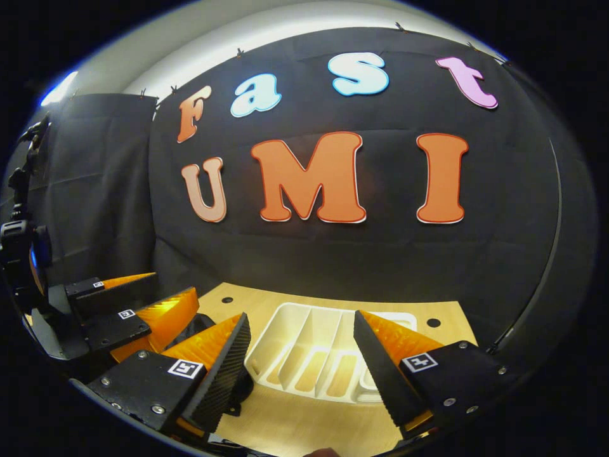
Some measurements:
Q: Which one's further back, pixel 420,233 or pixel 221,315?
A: Probably pixel 221,315.
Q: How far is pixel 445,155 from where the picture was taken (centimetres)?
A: Looks like 41.6 centimeters.
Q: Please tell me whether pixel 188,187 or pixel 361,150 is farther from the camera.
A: Pixel 188,187 is farther.
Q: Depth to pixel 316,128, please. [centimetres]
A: Roughly 53.5 centimeters.
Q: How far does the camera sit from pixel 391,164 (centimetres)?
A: The camera is 49.2 centimeters from pixel 391,164.
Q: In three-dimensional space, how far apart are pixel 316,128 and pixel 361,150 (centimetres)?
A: I'd say 15.4 centimeters.
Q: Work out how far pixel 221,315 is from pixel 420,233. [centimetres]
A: I'd say 77.9 centimeters.
